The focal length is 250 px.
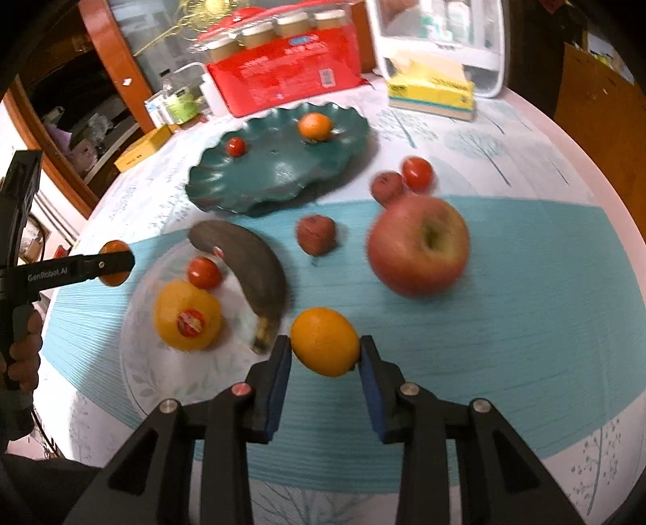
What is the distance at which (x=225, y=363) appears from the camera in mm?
164

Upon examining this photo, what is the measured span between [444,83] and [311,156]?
236mm

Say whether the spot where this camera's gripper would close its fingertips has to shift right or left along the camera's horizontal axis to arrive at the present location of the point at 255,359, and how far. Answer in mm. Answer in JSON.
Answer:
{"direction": "left", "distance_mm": 49}

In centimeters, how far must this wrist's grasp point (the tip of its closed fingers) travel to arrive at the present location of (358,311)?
4.4

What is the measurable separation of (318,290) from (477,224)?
0.15m

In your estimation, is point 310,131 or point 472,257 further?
point 310,131

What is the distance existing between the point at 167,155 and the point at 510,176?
635mm

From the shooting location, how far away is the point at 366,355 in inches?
3.83

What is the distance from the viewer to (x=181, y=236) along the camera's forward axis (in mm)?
251

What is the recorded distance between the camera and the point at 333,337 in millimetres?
103

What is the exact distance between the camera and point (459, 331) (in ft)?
0.47

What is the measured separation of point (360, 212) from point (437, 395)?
0.16 m

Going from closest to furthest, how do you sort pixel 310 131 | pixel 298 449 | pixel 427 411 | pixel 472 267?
pixel 427 411
pixel 298 449
pixel 472 267
pixel 310 131

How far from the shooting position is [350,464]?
0.378 feet

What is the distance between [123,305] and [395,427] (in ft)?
1.00

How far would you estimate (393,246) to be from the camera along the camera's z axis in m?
0.12

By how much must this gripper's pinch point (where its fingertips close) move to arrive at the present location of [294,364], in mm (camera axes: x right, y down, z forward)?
(-20, 21, 26)

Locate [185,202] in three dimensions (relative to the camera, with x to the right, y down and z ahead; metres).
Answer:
(-0.188, -0.103, 0.287)

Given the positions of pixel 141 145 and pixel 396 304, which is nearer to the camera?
pixel 396 304

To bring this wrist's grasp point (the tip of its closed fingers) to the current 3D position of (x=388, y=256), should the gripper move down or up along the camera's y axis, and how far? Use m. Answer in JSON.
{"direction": "up", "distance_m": 0.048}

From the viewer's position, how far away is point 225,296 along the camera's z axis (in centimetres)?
19.4

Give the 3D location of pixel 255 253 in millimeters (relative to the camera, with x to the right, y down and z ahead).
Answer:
(-50, -18, 173)

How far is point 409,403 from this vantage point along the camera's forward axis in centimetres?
6.7

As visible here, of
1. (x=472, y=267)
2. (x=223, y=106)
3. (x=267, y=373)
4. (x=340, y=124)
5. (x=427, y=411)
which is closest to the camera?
(x=427, y=411)

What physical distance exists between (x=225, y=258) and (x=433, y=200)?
15.2cm

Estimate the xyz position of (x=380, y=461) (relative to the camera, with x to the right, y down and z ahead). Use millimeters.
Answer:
(33, 108, 113)

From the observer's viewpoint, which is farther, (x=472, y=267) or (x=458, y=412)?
(x=472, y=267)
